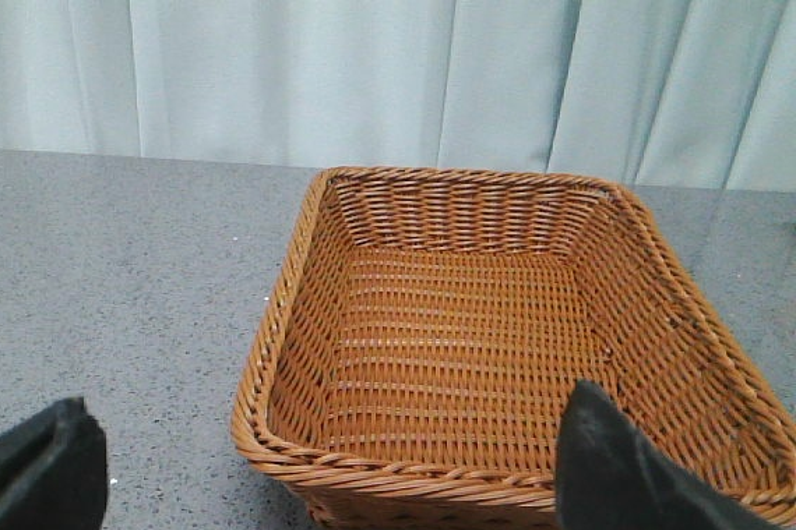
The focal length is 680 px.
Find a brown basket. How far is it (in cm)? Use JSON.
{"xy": [443, 303], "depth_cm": 48.3}
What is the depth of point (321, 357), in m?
0.40
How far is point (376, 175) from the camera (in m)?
0.54
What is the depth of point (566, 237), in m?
0.54
